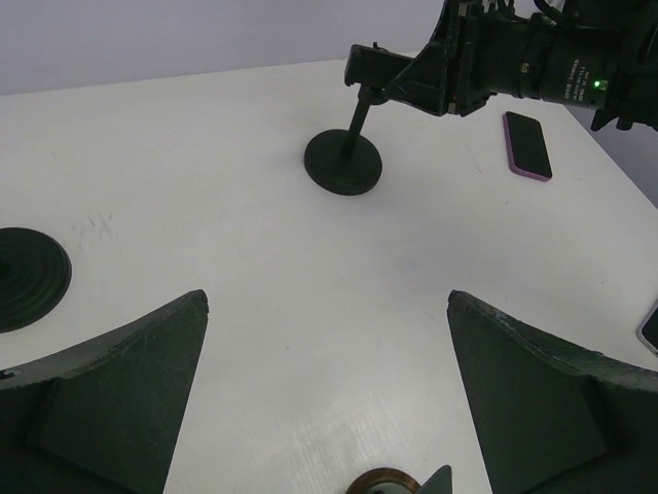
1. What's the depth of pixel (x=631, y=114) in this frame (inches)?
10.8 in
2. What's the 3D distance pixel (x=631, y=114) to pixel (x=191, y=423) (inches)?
17.2 in
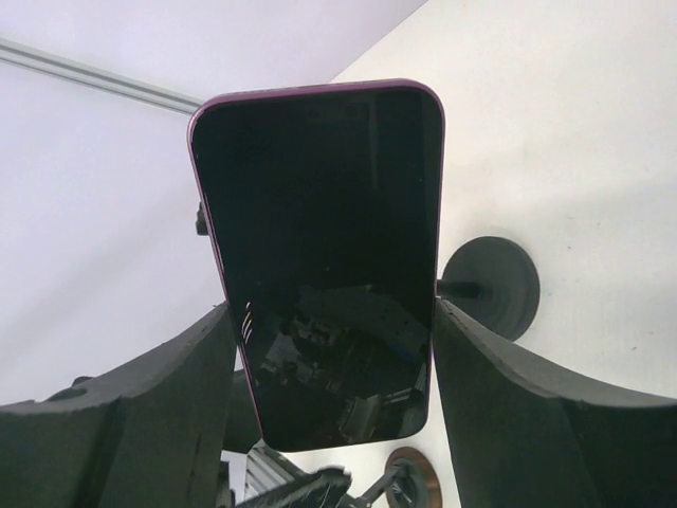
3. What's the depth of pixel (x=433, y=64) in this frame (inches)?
21.1 in
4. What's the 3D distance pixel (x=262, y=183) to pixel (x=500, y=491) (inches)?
3.7 in
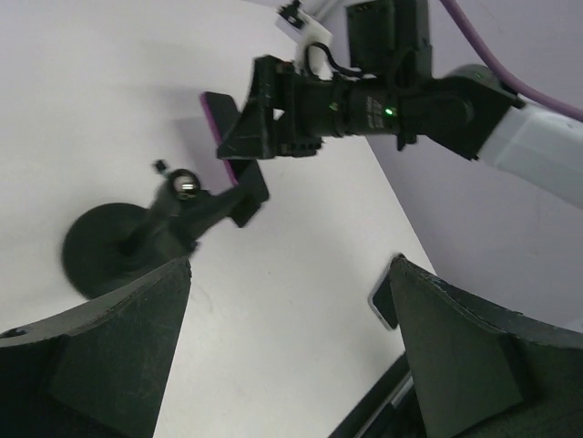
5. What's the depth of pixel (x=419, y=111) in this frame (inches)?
11.6 in
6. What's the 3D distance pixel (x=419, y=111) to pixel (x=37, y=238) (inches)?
14.3 in
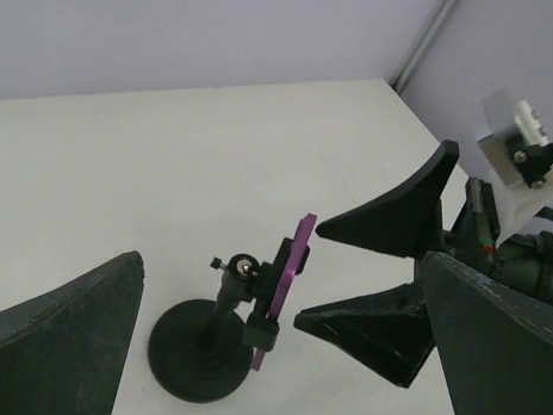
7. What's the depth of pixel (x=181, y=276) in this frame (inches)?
21.8 in
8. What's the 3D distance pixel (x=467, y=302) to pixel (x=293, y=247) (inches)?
9.2 in
